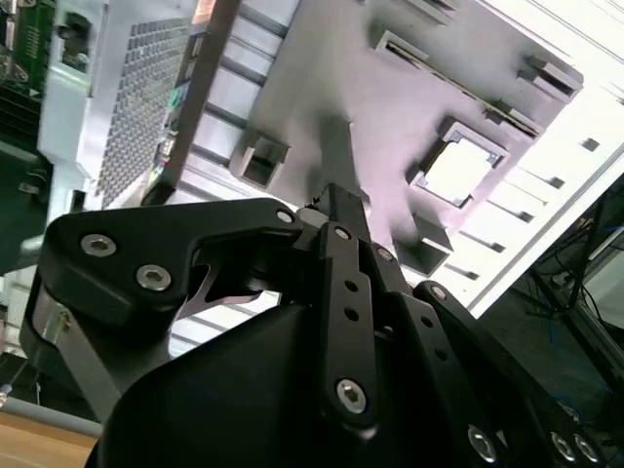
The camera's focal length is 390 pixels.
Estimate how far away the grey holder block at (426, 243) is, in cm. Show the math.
Real size ≈ 4.7 cm
Edges: (409, 268), (438, 226)
Size in the image = √((438 - 409)² + (268 - 226)²) = 51 px
Distance = focal length × real size / size in the image = 390 × 4.7 / 51 = 35.9 cm
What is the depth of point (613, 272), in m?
1.22
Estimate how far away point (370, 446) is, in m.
0.07
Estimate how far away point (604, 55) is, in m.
0.29
